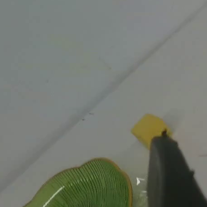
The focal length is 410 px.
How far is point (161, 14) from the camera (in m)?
0.793
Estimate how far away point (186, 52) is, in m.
0.699
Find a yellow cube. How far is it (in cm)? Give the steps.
Position in the image: (148, 128)
Edge pixels: (139, 142), (163, 120)
Size in pixels = √((163 − 139)² + (142 − 120)²) = 33 px
Physical size ≈ 4.2 cm
Distance = focal length × physical size / size in pixels = 410 × 4.2 / 33 = 52.2 cm
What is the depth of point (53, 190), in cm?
58.4
